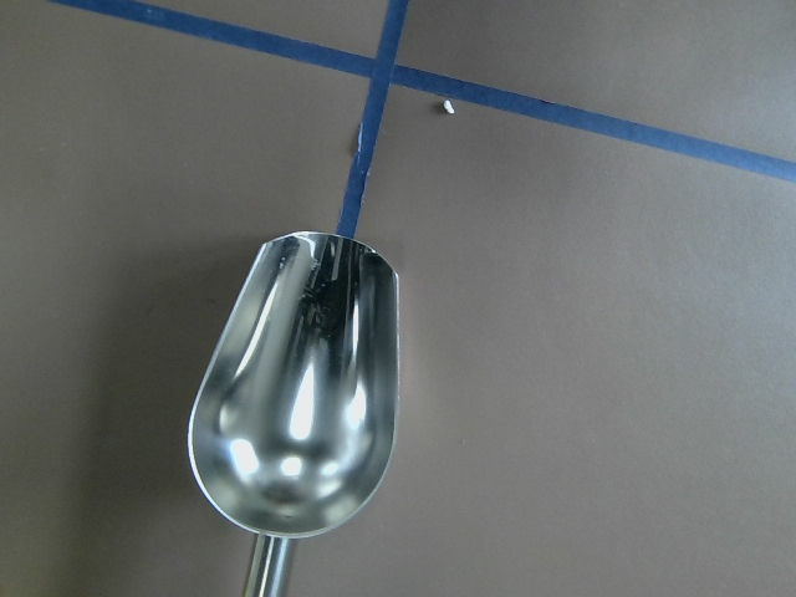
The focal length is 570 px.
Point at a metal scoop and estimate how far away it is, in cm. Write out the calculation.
Position in the image: (291, 429)
Opposite edges: (254, 531), (362, 243)
Apparent size = √((362 - 254)² + (531 - 243)²) = 308 px
True size ≈ 15.1 cm
Distance from the camera = focal length · true size / apparent size = 570 · 15.1 / 308 = 27.9 cm
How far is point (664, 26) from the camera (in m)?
0.308
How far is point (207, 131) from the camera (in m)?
0.301
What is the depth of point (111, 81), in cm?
29.7
